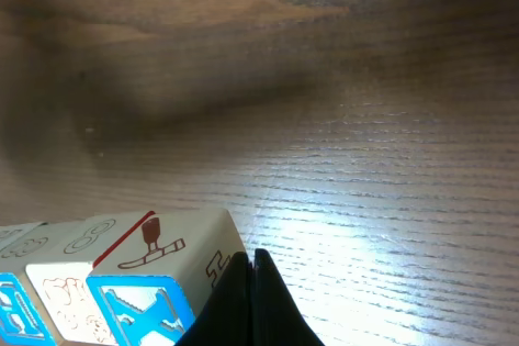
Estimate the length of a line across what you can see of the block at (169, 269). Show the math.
Physical size: about 4.5 cm
Edges: (110, 329), (228, 212)
Size in the image = sqrt((228 - 110)^2 + (329 - 212)^2) = 166 px
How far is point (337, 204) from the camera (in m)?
0.170
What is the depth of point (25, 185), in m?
0.259
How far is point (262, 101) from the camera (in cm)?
17.7
